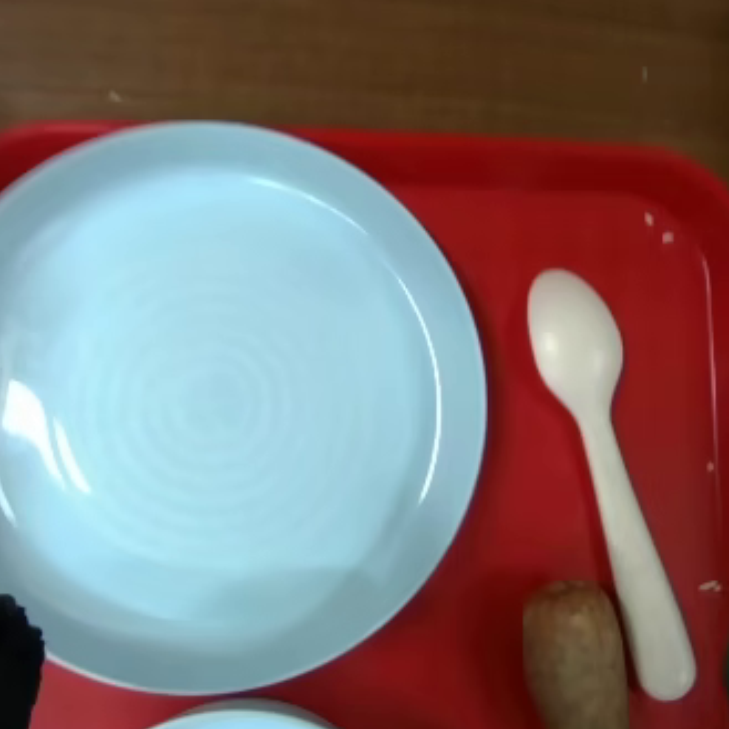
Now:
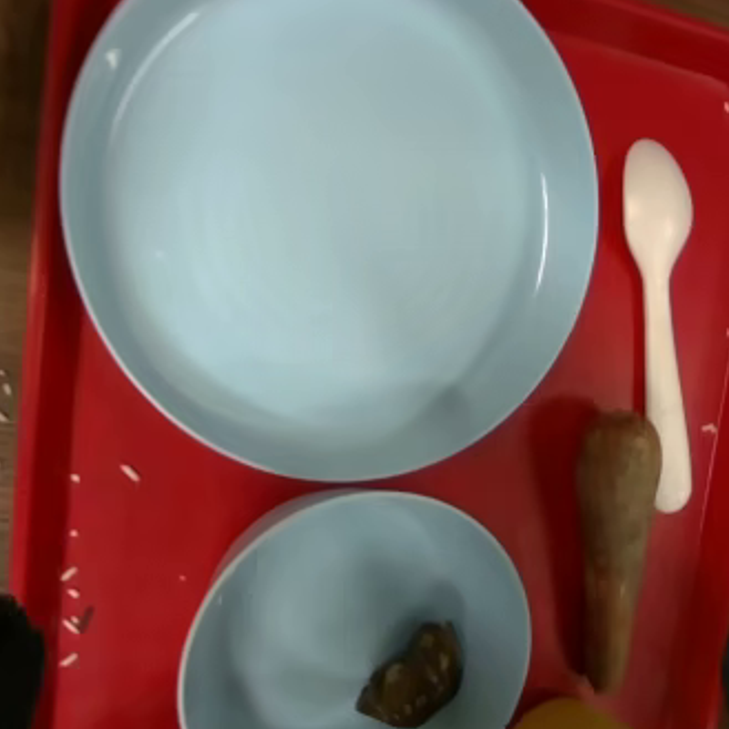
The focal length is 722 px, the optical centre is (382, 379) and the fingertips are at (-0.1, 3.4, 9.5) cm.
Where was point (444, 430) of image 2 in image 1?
[343, 623]
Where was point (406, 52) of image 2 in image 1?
[262, 239]
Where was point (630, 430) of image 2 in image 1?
[566, 606]
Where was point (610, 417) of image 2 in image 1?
[550, 589]
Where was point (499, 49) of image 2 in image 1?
[354, 221]
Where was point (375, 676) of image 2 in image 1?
out of view
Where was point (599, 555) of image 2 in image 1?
out of view
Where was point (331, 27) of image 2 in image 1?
[182, 230]
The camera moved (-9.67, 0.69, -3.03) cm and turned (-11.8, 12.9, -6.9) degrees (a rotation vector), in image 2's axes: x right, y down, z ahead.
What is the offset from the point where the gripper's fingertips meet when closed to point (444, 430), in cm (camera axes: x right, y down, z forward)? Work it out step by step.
Match in image 1: (343, 623)
Lens distortion: small
Without the rotation = (343, 623) rotated by (11.8, -12.9, 6.9) degrees = (160, 456)
Parallax in x = 160 - 444 = -284 px
Pixels from centre = 160 - 382 = -222 px
Depth = (focal length · move right - pixels from centre · move ahead) / parallax = (722 · (-9.67) - (-222) · (-3.03)) / (-284) = (-6981.74 - 672.66) / (-284) = -7654.4 / (-284) = 27.0 cm
Right of the camera = (x - centre x) · depth / focal length = (444 - 382) · 27.0 / 722 = 2.3 cm
Down from the camera = (y - centre y) · depth / focal length = (430 - 379) · 27.0 / 722 = 1.9 cm
From the fingertips = (right, down, depth) - fingertips = (2.3, 1.9, 27.0) - (-0.1, 3.4, 9.5) = (2.4, -1.5, 17.5) cm
Between the fingers? no
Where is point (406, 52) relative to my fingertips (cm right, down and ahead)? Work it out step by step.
Match in image 1: (262, 239)
Lens distortion: small
Without the rotation = (262, 239) rotated by (11.8, -12.9, 6.9) degrees = (101, 34)
Parallax in x = 101 - 406 = -305 px
Pixels from centre = 101 - 382 = -281 px
Depth = (focal length · move right - pixels from centre · move ahead) / parallax = (722 · (-9.67) - (-281) · (-3.03)) / (-305) = (-6981.74 - 851.43) / (-305) = -7833.17 / (-305) = 25.7 cm
Right of the camera = (x - centre x) · depth / focal length = (406 - 382) · 25.7 / 722 = 0.9 cm
Down from the camera = (y - centre y) · depth / focal length = (52 - 379) · 25.7 / 722 = -11.6 cm
From the fingertips = (right, down, depth) - fingertips = (0.9, -11.6, 25.7) - (-0.1, 3.4, 9.5) = (1.0, -15.0, 16.2) cm
Between the fingers? no
